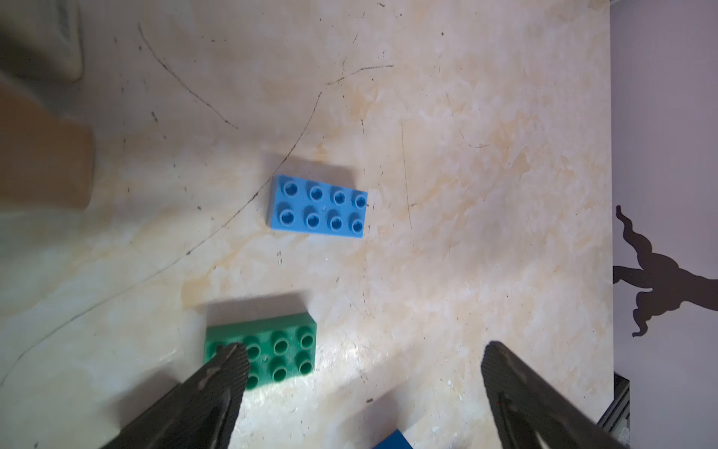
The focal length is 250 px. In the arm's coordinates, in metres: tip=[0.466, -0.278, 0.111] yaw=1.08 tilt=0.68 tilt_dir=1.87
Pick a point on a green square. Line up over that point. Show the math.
Green square: at (280, 340)
Going straight down, the gripper lands at: (296, 291)
Error right in the image: about -0.016 m
Error up in the image: about -0.020 m
Image right, in the arm's axes = (cos(yaw), sin(yaw)) = (cos(1.08), sin(1.08)) = (0.471, 0.882)
Image up, in the arm's axes = (-sin(yaw), cos(yaw)) = (-0.882, 0.471)
Move = error right * image right + error up * image up = -0.016 * (0.471, 0.882) + (-0.020) * (-0.882, 0.471) = (0.010, -0.024) m
Target = tip + move = (0.466, -0.278) + (0.010, -0.024) = (0.476, -0.302) m
Length of the move = sqrt(0.010^2 + (-0.024)^2) = 0.026 m
Lined up before moving (within 0.02 m)? 0.026 >= 0.02, so no
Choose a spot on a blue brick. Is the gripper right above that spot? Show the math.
Blue brick: at (315, 208)
Going straight down, the gripper lands at: (296, 291)
Error right in the image: about 0.007 m
Error up in the image: about 0.055 m
Image right, in the arm's axes = (cos(yaw), sin(yaw)) = (cos(1.08), sin(1.08)) = (0.471, 0.882)
Image up, in the arm's axes = (-sin(yaw), cos(yaw)) = (-0.882, 0.471)
Move = error right * image right + error up * image up = 0.007 * (0.471, 0.882) + 0.055 * (-0.882, 0.471) = (-0.045, 0.032) m
Target = tip + move = (0.466, -0.278) + (-0.045, 0.032) = (0.421, -0.246) m
Length of the move = sqrt((-0.045)^2 + 0.032^2) = 0.055 m
Lined up (within 0.02 m)? 0.055 >= 0.02, so no
